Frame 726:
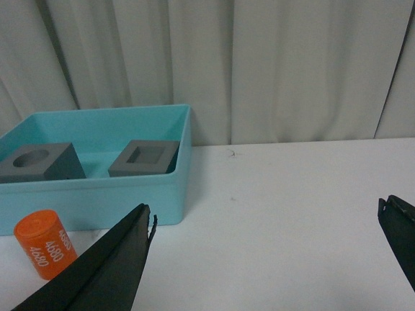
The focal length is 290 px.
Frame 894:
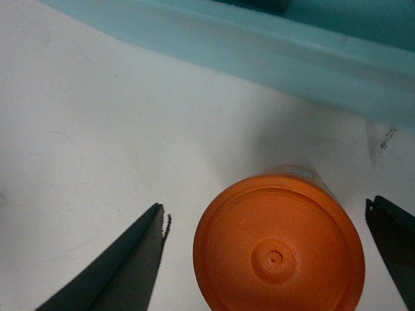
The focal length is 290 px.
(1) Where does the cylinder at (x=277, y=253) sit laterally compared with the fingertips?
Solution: Right: 5 millimetres.
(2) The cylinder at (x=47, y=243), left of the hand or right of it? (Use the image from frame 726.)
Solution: Left.
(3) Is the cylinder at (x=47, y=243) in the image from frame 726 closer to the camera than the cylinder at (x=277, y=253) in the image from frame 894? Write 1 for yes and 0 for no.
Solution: 0
